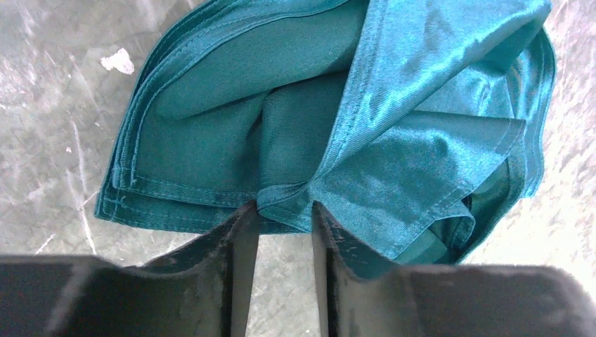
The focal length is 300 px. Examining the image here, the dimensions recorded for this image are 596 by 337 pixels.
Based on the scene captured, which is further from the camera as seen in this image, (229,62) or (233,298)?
(229,62)

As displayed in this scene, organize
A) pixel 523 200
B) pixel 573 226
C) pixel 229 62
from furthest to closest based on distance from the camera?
pixel 573 226 → pixel 523 200 → pixel 229 62

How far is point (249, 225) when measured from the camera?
0.360 feet

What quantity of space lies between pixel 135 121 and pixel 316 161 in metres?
0.073

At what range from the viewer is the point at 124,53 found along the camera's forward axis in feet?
0.442

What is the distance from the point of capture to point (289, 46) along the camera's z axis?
128mm

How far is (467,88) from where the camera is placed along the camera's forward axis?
19.5 centimetres

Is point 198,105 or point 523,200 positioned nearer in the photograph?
point 198,105

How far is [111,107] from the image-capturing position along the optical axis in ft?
0.450

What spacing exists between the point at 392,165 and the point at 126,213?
120 mm

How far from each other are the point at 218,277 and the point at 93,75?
0.118 metres

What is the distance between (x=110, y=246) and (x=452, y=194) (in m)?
0.170

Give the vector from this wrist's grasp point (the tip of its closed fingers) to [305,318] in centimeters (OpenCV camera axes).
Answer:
(1.1, 8.0, 5.0)

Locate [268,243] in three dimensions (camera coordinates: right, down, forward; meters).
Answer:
(-0.017, 0.043, 0.179)

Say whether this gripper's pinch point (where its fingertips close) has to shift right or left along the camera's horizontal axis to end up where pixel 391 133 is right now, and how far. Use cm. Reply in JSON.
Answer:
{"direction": "right", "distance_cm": 4.9}

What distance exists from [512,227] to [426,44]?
0.678 feet

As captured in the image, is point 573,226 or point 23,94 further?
point 573,226

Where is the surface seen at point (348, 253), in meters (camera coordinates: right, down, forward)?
(0.014, 0.023, 0.083)

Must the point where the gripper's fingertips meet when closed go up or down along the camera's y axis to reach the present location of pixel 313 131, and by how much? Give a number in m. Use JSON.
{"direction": "up", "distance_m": 0.034}

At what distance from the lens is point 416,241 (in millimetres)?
172

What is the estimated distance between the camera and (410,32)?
127 millimetres

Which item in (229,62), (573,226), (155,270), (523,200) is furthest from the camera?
(573,226)

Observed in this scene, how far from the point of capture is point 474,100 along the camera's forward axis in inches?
7.87

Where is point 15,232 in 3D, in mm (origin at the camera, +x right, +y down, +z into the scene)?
(-126, 28, 134)

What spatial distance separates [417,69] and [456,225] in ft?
0.324

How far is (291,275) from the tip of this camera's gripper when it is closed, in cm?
6.2

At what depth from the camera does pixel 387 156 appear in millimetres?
144
